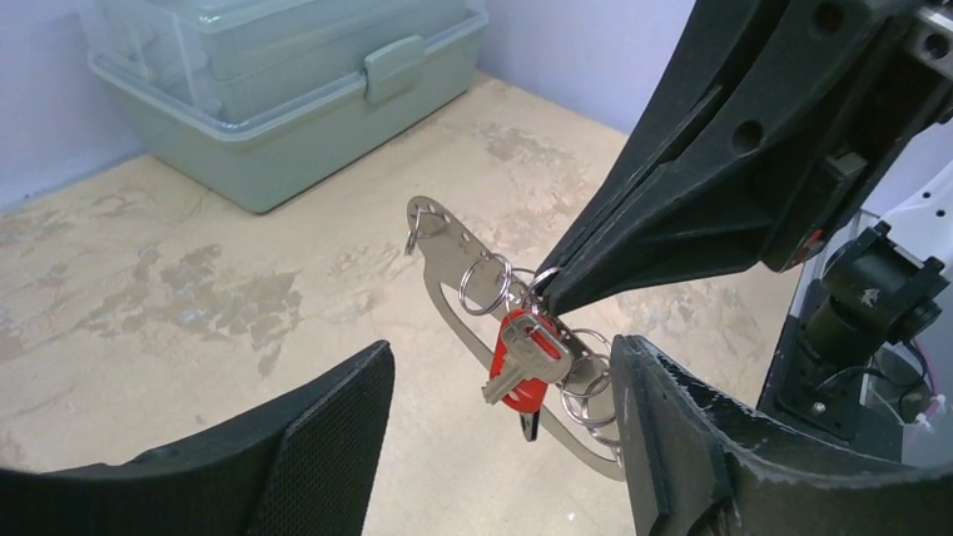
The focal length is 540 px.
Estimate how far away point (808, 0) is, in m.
0.128
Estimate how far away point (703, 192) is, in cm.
15.3
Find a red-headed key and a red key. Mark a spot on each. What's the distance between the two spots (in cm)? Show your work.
Red-headed key: at (532, 365), depth ≈ 17.4 cm
Red key: at (525, 398), depth ≈ 18.3 cm
Gap in the image plane ≈ 1.4 cm
Depth gap = 18.3 − 17.4 = 0.9 cm
Distance = √(gap in the image plane² + depth gap²) = √(1.4² + 0.9²) = 1.7 cm
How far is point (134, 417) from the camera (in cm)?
40.0
